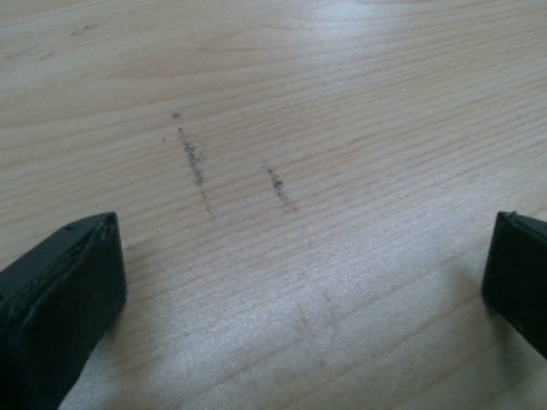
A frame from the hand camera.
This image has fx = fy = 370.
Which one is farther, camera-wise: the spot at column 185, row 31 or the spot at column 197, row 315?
the spot at column 185, row 31
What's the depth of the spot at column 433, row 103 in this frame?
0.124 metres
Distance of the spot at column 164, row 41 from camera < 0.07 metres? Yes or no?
no
